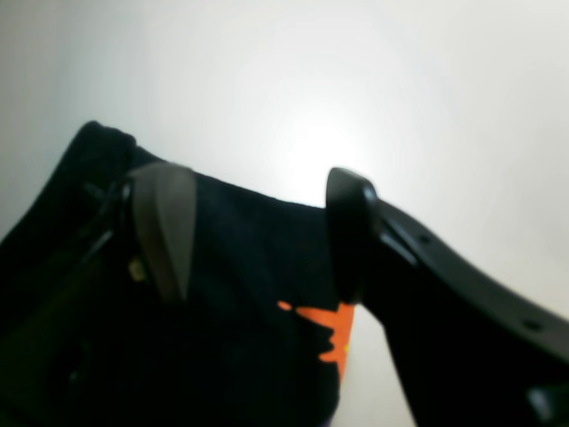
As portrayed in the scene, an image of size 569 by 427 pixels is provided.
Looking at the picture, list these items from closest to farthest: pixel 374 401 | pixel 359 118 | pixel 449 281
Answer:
pixel 449 281
pixel 374 401
pixel 359 118

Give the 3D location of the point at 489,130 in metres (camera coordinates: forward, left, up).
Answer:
(0.272, -0.162, 0.066)

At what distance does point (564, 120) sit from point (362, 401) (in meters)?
0.27

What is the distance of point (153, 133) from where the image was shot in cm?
27.2

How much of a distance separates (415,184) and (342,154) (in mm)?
58

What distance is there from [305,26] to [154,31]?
0.15 m

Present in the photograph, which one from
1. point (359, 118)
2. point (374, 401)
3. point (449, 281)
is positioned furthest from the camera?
point (359, 118)

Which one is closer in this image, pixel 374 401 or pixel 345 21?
pixel 374 401

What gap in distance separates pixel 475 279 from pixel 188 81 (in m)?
0.29

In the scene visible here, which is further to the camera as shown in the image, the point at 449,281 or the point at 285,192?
the point at 285,192

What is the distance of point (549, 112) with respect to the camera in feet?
0.92

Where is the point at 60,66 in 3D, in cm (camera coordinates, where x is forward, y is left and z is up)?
(30.6, 22.4, 14.7)

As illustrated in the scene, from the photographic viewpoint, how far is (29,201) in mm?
246

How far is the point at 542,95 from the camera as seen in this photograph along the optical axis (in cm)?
28.8

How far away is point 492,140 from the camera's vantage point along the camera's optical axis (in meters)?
0.27

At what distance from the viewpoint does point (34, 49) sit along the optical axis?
1.040 ft

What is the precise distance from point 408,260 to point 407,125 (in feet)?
0.75

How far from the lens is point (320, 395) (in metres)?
0.17

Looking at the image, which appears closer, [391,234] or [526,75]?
[391,234]

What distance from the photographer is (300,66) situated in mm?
303

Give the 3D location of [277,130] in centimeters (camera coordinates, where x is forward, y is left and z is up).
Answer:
(27.2, 0.6, 6.9)

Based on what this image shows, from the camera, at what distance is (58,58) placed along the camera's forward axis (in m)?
0.31

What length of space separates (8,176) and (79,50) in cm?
15.1
